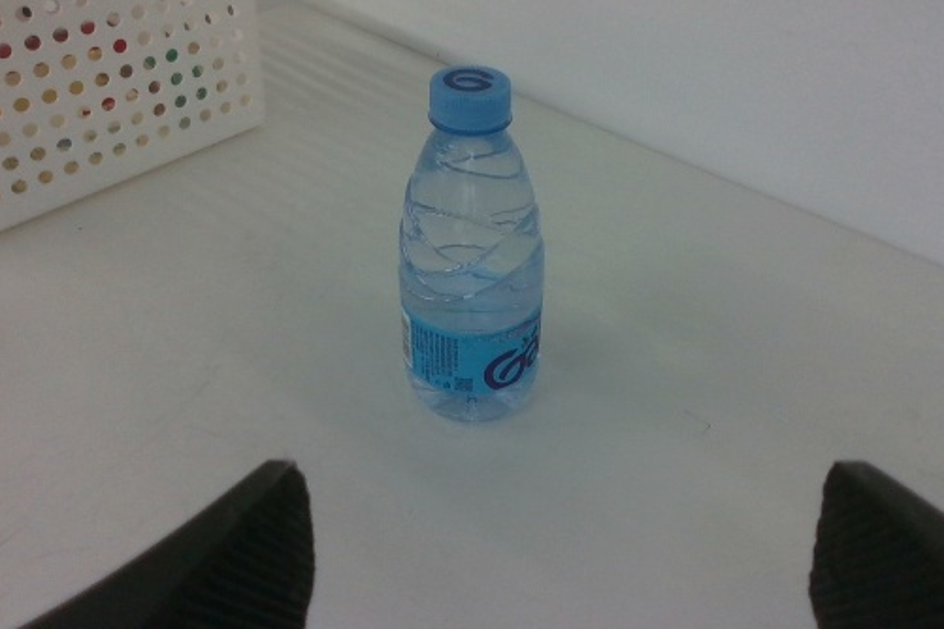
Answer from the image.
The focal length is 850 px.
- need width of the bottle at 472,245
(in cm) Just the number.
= 6.0
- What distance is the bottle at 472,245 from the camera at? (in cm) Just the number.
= 34.3
